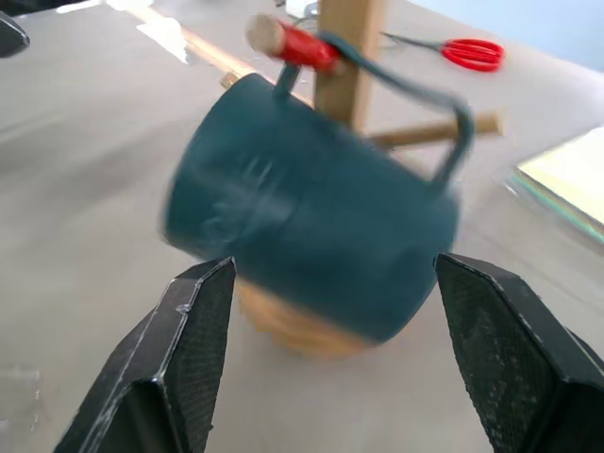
Q: Roughly how far is the spot at (485, 201) from the spot at (463, 292) in the actual scene, in m?
A: 0.264
Q: What's the camera's distance to the spot at (485, 201), in m?
A: 0.316
Q: depth of the spot at (207, 170)
(Unit: m)
A: 0.128
